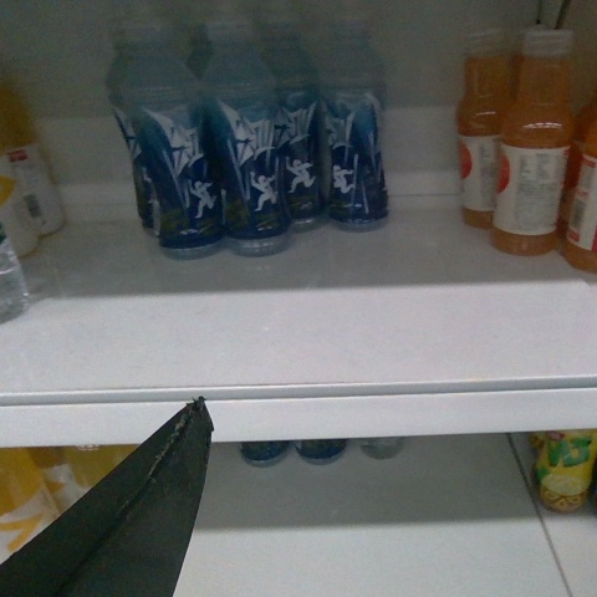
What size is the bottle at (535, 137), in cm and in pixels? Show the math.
Real span ≈ 19.2 cm
Edge pixels: (525, 254), (546, 31)
Span in pixels = √((546 − 525)² + (254 − 31)²) = 224 px
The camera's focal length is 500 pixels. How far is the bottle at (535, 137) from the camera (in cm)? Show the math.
Depth = focal length × real span / span in pixels = 500 × 19.2 / 224 = 42.9 cm
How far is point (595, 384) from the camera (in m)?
0.33
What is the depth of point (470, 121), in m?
0.49
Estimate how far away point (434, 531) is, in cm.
56.1
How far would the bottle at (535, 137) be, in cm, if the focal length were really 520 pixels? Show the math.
Depth = focal length × real span / span in pixels = 520 × 19.2 / 224 = 44.6 cm
